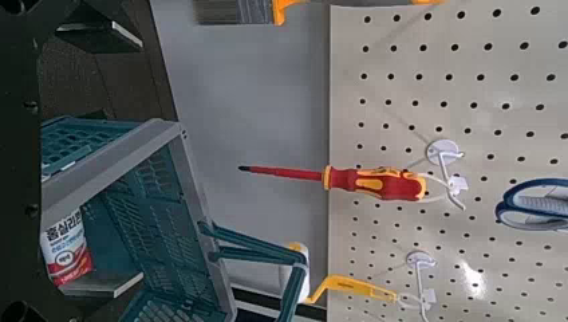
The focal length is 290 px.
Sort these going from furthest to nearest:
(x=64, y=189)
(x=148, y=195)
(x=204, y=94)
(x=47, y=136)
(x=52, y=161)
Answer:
(x=204, y=94) > (x=148, y=195) > (x=47, y=136) > (x=52, y=161) > (x=64, y=189)

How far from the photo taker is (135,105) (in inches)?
15.73

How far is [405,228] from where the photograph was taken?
0.406m

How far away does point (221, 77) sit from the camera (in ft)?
1.376

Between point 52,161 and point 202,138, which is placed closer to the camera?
point 52,161

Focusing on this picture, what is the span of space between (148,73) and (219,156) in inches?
6.45

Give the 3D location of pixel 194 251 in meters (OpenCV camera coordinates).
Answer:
(-0.111, 0.107, 0.355)

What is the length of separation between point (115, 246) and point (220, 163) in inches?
7.67

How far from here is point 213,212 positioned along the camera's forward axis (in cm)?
56.1

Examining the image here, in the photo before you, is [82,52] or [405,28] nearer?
[405,28]

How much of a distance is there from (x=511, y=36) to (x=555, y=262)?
0.938 ft

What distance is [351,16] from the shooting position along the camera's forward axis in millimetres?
304

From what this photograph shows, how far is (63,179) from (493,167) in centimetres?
40.7

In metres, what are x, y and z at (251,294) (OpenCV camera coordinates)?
(-0.075, 0.283, 0.629)

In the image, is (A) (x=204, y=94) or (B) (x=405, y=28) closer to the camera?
(B) (x=405, y=28)

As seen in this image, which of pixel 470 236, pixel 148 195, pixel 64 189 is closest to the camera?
pixel 64 189

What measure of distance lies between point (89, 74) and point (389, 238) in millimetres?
441

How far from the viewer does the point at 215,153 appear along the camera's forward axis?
491 mm

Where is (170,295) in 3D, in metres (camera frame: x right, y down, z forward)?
(-0.174, 0.200, 0.438)

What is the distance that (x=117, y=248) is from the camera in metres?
0.392

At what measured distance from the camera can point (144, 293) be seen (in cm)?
44.8

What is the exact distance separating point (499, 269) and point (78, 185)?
19.03 inches

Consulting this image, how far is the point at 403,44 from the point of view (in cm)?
30.1
